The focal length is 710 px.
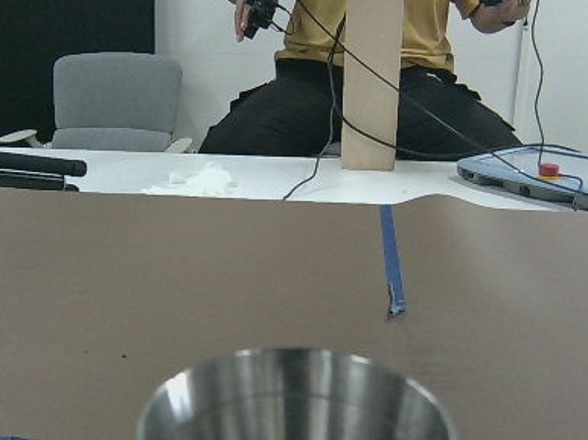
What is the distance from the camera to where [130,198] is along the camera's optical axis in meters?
0.664

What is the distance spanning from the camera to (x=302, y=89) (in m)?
1.557

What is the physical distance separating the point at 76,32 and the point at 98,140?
0.415m

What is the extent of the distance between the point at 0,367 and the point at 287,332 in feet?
0.504

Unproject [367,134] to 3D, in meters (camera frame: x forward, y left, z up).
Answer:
(1.244, -0.128, 0.149)

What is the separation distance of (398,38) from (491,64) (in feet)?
4.482

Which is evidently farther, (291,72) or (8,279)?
(291,72)

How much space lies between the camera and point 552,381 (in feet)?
1.173

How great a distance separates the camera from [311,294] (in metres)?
0.455

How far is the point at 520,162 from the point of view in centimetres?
118.9

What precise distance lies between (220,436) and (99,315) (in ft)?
1.039

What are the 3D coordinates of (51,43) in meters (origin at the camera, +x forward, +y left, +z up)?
(2.386, 0.834, 0.608)

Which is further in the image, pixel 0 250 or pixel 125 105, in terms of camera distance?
pixel 125 105

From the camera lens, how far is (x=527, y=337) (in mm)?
405

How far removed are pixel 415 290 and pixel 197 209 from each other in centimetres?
24.3

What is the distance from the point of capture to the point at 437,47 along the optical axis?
5.416ft

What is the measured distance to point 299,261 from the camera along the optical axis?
1.681 feet

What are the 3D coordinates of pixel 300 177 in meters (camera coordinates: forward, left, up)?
(1.198, -0.011, 0.072)

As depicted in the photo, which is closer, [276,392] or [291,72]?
[276,392]

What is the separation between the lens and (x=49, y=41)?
2.384 m

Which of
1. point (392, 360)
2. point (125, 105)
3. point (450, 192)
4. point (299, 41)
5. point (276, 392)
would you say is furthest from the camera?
point (125, 105)

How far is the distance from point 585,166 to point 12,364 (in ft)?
3.308

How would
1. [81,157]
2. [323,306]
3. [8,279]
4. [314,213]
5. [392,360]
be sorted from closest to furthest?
[392,360]
[323,306]
[8,279]
[314,213]
[81,157]
